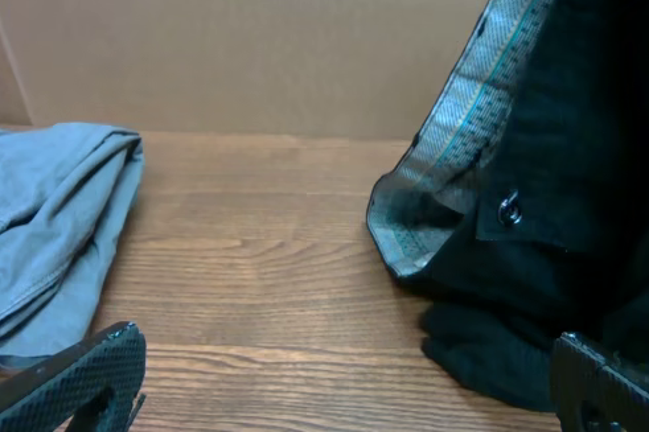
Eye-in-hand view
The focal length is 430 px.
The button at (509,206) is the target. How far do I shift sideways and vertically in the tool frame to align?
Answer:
8.2 cm to the right, then 2.9 cm down
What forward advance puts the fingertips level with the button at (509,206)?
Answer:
12.4 cm
